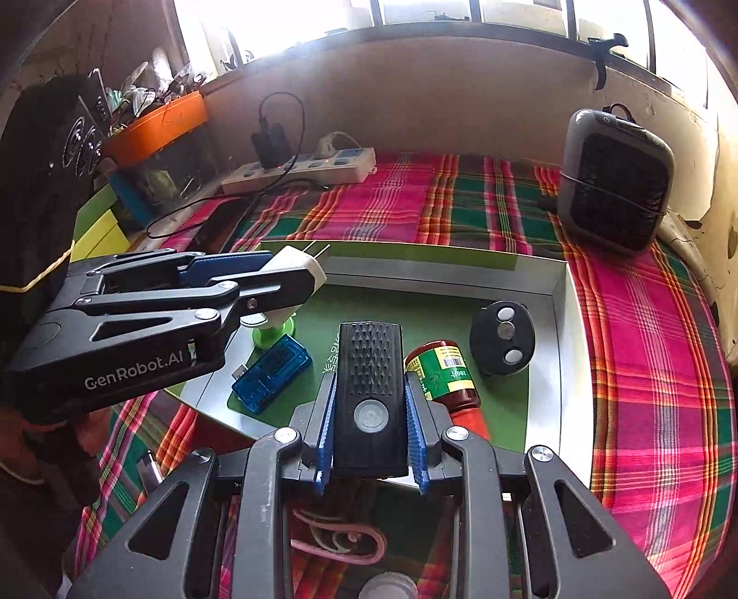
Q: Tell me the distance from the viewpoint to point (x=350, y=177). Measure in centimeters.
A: 34.2
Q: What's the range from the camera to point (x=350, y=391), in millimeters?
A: 107
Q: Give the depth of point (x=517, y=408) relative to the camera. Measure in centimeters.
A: 14.0
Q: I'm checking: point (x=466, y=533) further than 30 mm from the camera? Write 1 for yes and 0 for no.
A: 1
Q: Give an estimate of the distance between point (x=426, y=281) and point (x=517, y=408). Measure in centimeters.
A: 11.0
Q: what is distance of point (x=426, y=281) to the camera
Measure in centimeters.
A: 20.5
